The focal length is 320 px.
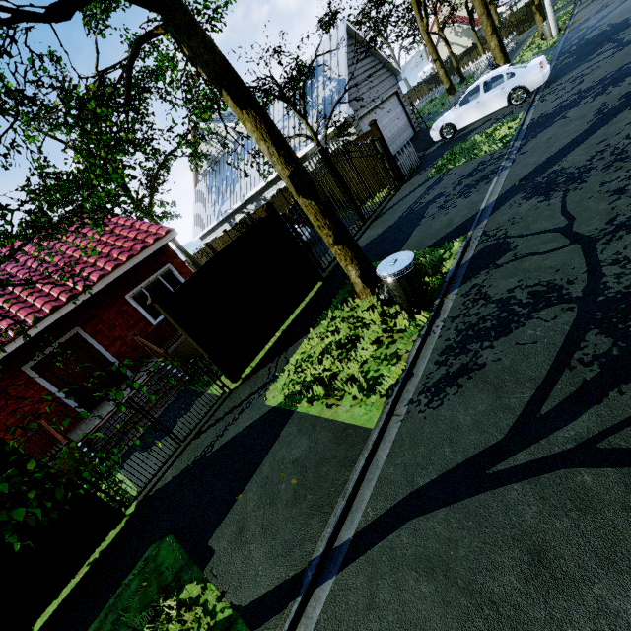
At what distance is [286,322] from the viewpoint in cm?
850

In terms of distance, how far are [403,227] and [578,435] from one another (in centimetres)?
721

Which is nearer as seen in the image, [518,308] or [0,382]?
[518,308]

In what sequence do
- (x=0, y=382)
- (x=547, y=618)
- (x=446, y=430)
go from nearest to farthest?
(x=547, y=618) → (x=446, y=430) → (x=0, y=382)

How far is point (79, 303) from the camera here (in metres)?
9.51

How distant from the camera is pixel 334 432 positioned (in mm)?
4379

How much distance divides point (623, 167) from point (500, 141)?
593 cm

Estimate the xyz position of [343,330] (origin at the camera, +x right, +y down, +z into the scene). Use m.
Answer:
(0.57, 0.31, 6.38)

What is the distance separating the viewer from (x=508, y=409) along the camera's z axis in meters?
3.22

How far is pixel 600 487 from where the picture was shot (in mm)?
2346

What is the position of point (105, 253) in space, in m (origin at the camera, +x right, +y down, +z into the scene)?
(-7.32, -2.14, 10.97)

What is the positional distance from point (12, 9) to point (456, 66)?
3688 centimetres

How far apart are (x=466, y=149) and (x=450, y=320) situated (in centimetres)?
941

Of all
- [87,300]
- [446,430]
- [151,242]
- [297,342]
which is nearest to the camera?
[446,430]

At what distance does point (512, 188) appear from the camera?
7.09m

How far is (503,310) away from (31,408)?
12.0 m

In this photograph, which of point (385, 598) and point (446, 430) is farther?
point (446, 430)

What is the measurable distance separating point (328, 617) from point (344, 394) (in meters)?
2.57

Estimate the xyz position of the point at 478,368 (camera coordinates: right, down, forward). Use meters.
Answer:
(1.98, 0.64, 3.83)

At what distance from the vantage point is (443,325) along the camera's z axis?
487cm

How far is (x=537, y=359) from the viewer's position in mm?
3457

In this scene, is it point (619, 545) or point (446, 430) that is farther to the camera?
point (446, 430)

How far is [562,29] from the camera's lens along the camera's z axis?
20.6 meters
